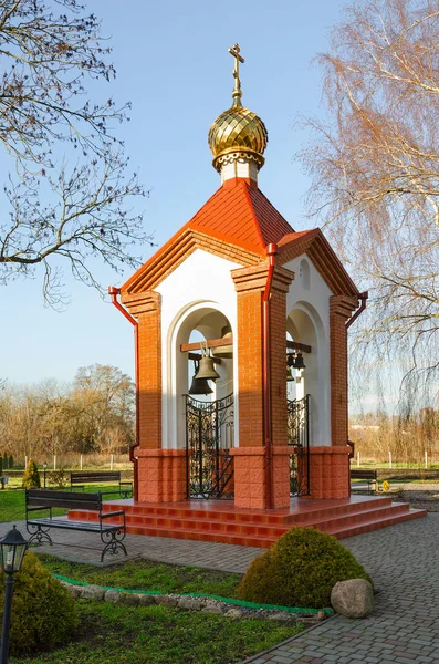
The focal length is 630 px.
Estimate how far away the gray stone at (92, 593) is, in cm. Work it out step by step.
Opposite edges: (81, 590), (104, 594)
True size ≈ 22.5 cm
Size in pixels = √((104 − 81)² + (594 − 590)²) = 23 px
Distance from the camera = focal length × true size ÷ size in pixels = 630 × 22.5 ÷ 23 = 616.3 cm
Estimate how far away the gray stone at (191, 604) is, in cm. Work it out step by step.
Opposite edges: (178, 601), (204, 605)
True size ≈ 23.5 cm
Size in pixels = √((204 − 178)² + (605 − 601)²) = 26 px
Distance from the camera = focal length × true size ÷ size in pixels = 630 × 23.5 ÷ 26 = 569.4 cm
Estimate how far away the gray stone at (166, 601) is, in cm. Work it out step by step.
Opposite edges: (153, 599), (176, 602)
True size ≈ 20.8 cm
Size in pixels = √((176 − 153)² + (602 − 599)²) = 23 px
Distance from the camera = focal length × true size ÷ size in pixels = 630 × 20.8 ÷ 23 = 569.7 cm
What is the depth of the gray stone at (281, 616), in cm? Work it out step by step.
Opposite edges: (268, 616), (290, 616)
True size ≈ 18.6 cm
Size in pixels = 290 − 268 = 22 px
Distance from the camera = focal length × true size ÷ size in pixels = 630 × 18.6 ÷ 22 = 532.6 cm
